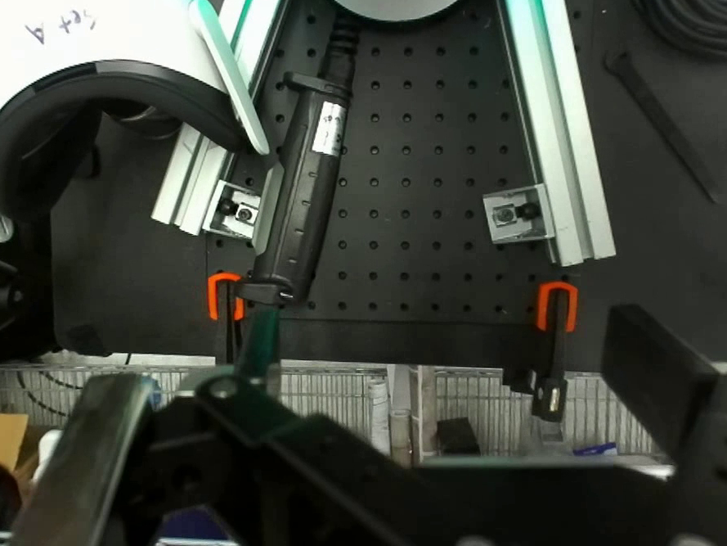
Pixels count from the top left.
Input: Please tell me the depth of the point at x=180, y=361 as seen from the camera. (in centimeters) Return JSON.
Output: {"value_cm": 125.2}
Input: Does the point at x=187, y=336 fall at a range of less than 100 centimetres from the camera? Return JSON.
Output: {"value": true}
Input: farther from camera: the point at x=263, y=531 or the point at x=534, y=87? Return JSON.
Output: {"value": "point at x=534, y=87"}
Input: Calculate the distance from the point at x=180, y=361 to the point at x=187, y=336. (in centimeters) Return JSON.
Output: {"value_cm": 78.0}
Input: Estimate how far from the lens the point at x=451, y=413 is. (in centimeters) Return JSON.
Output: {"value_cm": 117.7}
Input: Which object lies further away from the lens, the point at x=51, y=74 or the point at x=649, y=408? Return JSON.
Output: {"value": "point at x=51, y=74"}
Input: The point at x=51, y=74 to the point at x=263, y=531, how far in centimeters? Return JSON.
Output: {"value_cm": 32.1}
